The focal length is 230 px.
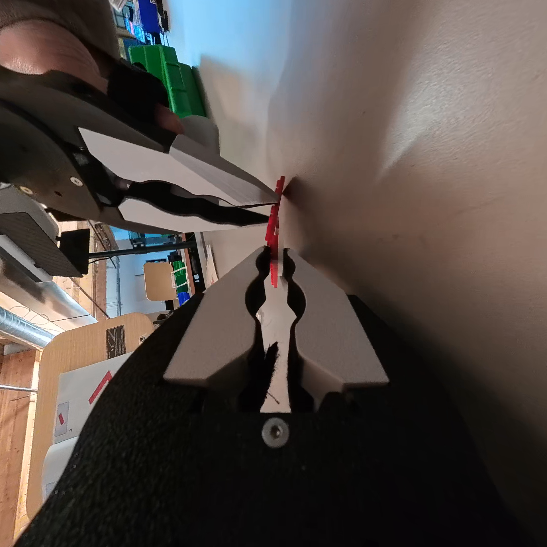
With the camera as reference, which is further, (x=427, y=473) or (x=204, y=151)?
(x=204, y=151)

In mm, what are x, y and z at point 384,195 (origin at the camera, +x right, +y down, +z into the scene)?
(45, -32, 93)

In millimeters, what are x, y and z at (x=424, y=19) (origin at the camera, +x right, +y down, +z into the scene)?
(47, -79, 71)

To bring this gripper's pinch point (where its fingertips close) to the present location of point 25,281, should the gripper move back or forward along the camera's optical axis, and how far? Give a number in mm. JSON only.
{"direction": "forward", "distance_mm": 2928}

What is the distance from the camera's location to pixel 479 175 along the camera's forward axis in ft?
0.210

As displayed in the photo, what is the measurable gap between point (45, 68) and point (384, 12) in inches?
6.48

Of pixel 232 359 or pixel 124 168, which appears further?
pixel 124 168

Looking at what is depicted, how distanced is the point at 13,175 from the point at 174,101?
29.6cm

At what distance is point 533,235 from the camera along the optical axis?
0.184 feet

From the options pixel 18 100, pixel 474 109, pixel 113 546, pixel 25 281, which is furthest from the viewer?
pixel 25 281

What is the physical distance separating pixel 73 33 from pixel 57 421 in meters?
0.608

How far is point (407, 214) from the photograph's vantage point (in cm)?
8.5

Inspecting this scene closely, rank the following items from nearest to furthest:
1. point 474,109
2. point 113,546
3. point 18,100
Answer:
1. point 113,546
2. point 474,109
3. point 18,100

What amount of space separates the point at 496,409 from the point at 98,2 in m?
0.273

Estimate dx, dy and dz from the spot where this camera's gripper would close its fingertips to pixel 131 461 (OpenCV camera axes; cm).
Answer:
(-2.8, 5.2, -10.7)

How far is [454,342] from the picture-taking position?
0.076 m

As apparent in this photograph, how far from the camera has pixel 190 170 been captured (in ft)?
0.394

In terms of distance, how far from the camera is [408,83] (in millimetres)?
78

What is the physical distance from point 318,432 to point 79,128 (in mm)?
154

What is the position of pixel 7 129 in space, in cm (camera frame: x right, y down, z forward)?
(-12.5, -6.8, 10.8)

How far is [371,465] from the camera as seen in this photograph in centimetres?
4.5

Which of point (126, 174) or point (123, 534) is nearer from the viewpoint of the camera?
point (123, 534)

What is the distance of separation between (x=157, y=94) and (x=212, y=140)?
3.5 cm

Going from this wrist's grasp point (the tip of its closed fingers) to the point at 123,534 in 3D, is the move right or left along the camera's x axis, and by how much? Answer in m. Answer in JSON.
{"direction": "left", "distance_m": 0.025}

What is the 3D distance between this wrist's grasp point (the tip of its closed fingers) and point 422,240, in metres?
0.088

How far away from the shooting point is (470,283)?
6.9cm

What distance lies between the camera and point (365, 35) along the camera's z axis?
9.0 cm
